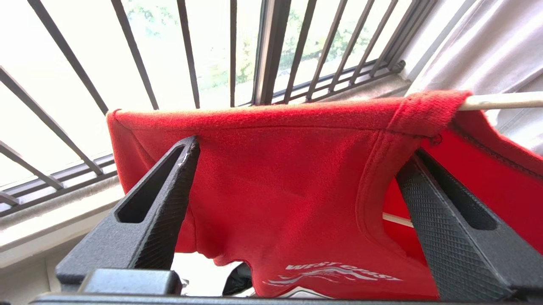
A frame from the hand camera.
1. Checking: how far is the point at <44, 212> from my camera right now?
about 956 millimetres
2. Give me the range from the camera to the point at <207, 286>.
about 856 millimetres
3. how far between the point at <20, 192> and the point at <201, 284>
about 679 millimetres
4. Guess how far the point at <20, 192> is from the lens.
about 917 millimetres
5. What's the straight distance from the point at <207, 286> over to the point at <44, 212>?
about 633 millimetres
